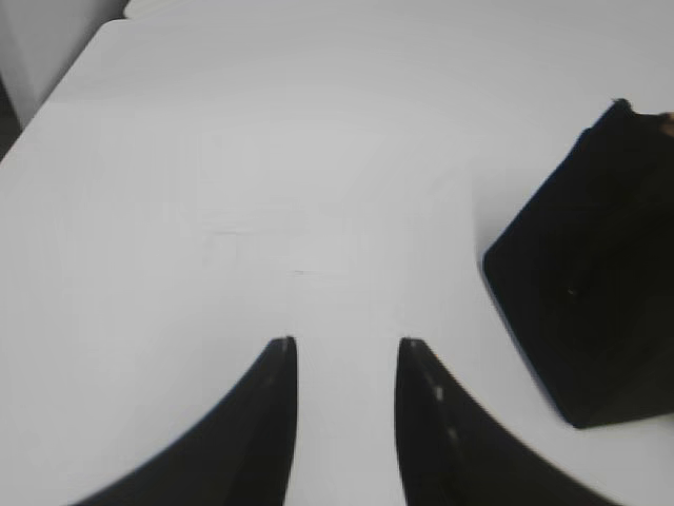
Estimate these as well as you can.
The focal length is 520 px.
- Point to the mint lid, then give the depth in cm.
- No mint lid in view, so I can't say.
